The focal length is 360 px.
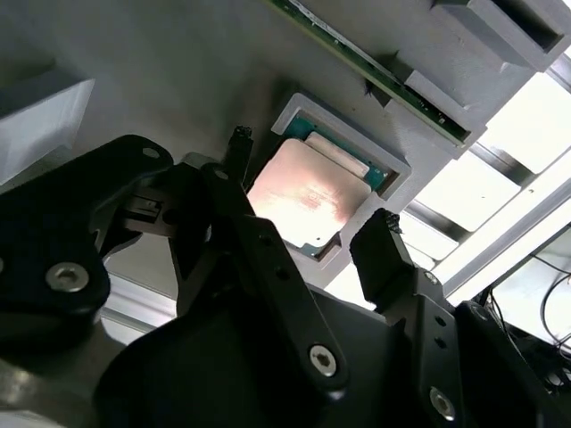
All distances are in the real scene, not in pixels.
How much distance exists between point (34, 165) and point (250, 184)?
0.098 meters

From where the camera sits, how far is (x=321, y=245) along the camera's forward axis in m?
0.161

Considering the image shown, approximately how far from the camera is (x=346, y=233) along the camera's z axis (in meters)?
0.173

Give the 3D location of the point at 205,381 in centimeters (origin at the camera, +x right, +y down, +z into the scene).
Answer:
(-1.3, 2.8, 5.8)

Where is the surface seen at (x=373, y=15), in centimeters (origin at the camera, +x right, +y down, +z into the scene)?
(3.1, -6.9, 12.3)

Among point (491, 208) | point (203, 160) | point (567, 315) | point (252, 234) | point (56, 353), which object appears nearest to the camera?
point (56, 353)

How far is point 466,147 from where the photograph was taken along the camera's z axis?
12.2 centimetres

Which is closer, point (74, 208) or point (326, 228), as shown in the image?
point (74, 208)

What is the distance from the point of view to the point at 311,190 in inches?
5.68

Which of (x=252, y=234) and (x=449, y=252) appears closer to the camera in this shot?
(x=252, y=234)

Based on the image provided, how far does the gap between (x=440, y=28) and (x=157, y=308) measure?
205 mm

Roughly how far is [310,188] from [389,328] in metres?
0.069

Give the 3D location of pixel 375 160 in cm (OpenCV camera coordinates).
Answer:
(3.7, -2.1, 14.2)

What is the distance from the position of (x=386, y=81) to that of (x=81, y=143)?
12.7cm

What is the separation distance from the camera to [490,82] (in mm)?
134

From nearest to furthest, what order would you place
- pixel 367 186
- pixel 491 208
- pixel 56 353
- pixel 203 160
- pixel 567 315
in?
pixel 56 353 < pixel 203 160 < pixel 367 186 < pixel 491 208 < pixel 567 315

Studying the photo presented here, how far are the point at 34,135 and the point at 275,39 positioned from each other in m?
0.091

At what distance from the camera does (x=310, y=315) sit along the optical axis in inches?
2.80

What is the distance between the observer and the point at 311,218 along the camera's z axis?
5.99 inches

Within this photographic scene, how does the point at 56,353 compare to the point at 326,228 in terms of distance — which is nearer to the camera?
the point at 56,353

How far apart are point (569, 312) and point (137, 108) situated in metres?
1.578

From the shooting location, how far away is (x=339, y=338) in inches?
3.03

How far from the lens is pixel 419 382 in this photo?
0.222ft
